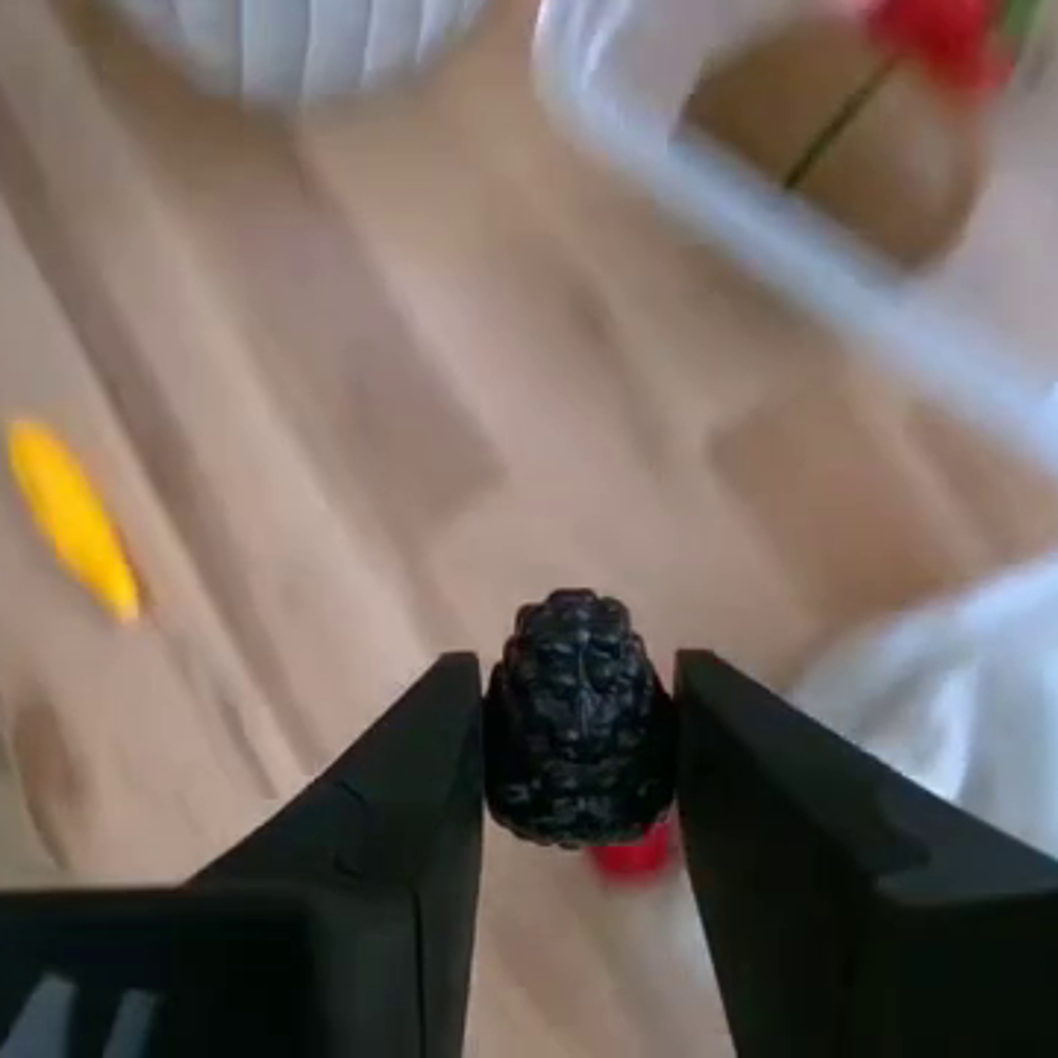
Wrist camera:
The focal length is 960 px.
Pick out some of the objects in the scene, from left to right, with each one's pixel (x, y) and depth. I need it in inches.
yellow plastic object: [57, 489], 10.3 in
red object: [653, 853], 8.7 in

